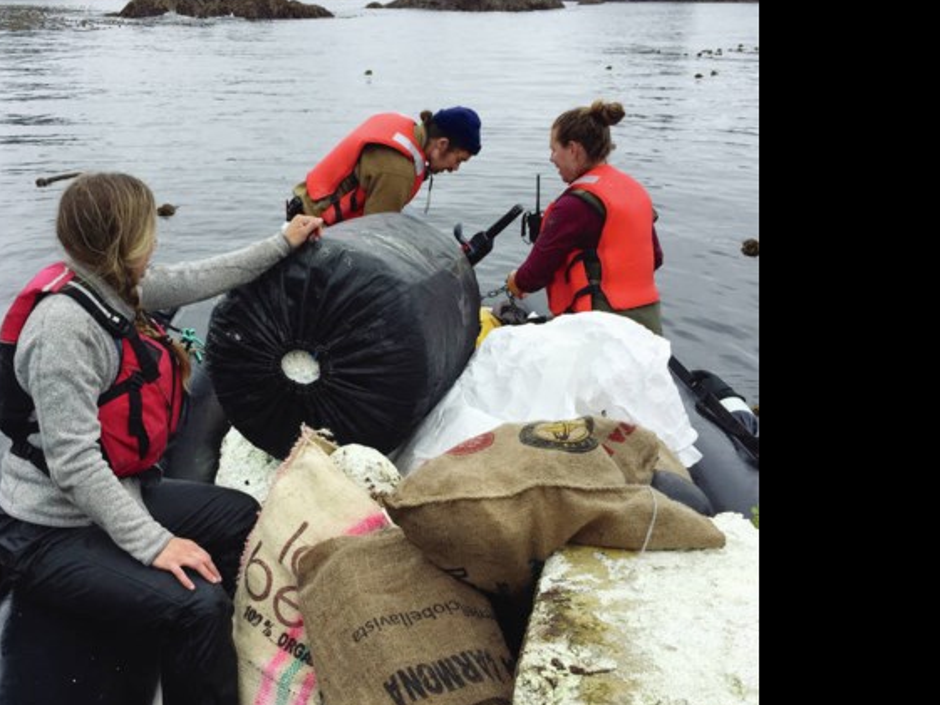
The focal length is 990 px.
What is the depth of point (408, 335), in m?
2.24
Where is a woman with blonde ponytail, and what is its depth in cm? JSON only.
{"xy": [114, 479], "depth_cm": 181.4}
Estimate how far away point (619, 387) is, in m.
2.43
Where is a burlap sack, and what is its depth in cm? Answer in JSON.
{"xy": [277, 603], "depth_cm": 194.1}
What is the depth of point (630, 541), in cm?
162.3
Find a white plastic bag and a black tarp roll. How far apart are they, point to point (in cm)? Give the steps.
White plastic bag: at (560, 385), depth: about 243.7 cm
Black tarp roll: at (347, 335), depth: about 225.7 cm
Gap across the image: about 53.4 cm
Depth gap = 243.7 - 225.7 = 18.0 cm
Total distance = sqrt(gap across the image^2 + depth gap^2) = sqrt(53.4^2 + 18.0^2) = 56.4 cm
